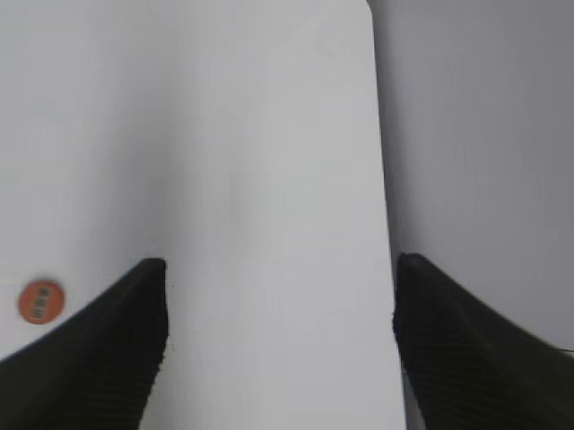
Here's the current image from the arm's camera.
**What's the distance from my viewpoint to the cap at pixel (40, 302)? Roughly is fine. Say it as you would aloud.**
thirty centimetres

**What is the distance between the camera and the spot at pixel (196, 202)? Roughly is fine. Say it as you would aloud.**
thirty-five centimetres

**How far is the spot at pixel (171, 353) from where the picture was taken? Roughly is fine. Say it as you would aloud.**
thirty-three centimetres

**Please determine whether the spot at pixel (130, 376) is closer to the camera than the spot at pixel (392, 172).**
yes

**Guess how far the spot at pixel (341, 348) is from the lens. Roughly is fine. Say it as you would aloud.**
thirty-eight centimetres

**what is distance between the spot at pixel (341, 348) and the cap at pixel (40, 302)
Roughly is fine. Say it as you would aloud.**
twenty-four centimetres

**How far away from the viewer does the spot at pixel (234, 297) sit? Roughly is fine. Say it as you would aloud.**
thirty-six centimetres

